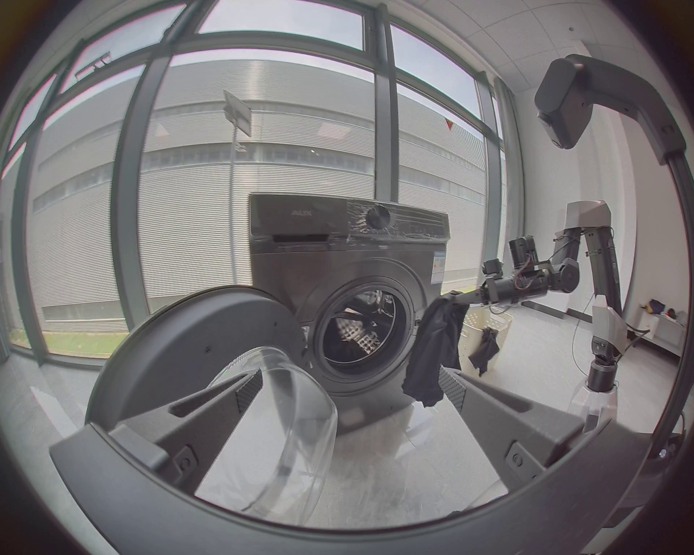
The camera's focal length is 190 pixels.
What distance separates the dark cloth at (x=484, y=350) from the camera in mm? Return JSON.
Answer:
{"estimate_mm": 732}
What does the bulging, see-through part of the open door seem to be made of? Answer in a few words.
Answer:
Clear glass or plastic
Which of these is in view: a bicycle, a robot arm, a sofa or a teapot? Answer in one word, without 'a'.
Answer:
Arm
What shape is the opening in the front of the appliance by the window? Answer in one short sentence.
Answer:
The opening is round.
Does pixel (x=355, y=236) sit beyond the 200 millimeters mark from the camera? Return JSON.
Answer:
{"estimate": true}
